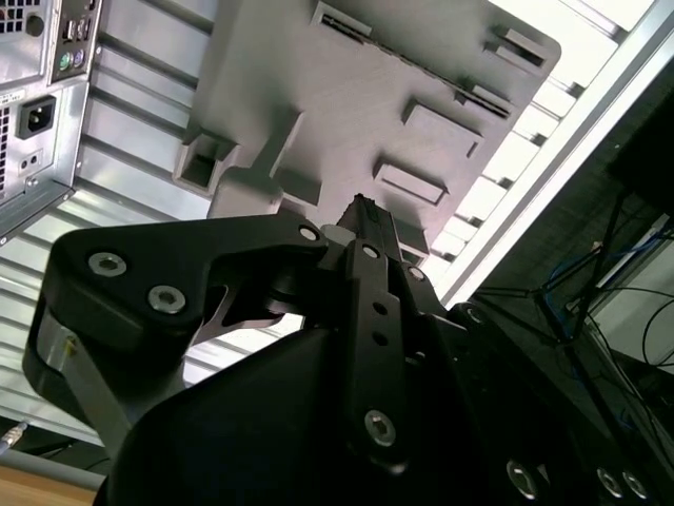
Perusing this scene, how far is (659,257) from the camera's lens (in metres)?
1.152

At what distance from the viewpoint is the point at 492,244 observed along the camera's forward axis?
36.2 cm

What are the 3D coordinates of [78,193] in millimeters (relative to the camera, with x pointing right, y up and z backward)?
(-219, 49, -351)

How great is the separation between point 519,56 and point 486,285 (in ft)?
3.893

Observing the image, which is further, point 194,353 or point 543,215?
point 543,215

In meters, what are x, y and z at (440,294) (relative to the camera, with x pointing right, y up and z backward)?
(0.099, -0.041, -0.391)

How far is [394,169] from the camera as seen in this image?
1.021 feet

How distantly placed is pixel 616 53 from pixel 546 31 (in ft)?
0.175

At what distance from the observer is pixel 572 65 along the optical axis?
28.4cm

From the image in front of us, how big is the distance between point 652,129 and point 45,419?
142.7 centimetres

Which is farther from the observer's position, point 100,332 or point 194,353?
point 194,353

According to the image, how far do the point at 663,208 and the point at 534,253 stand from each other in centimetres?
35.4

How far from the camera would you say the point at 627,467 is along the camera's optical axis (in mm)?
83

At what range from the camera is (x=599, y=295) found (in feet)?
4.068

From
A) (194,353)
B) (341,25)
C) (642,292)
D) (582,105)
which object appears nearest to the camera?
(341,25)

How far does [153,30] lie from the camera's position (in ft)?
0.928

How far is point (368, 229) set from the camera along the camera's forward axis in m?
0.148

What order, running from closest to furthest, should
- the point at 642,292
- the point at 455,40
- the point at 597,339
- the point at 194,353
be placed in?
the point at 455,40, the point at 194,353, the point at 597,339, the point at 642,292

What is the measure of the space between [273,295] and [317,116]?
21.7cm

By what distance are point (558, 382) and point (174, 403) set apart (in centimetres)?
182.0

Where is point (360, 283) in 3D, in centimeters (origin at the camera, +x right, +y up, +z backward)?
(0.6, -0.8, -10.3)

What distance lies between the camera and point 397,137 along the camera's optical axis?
1.010 feet
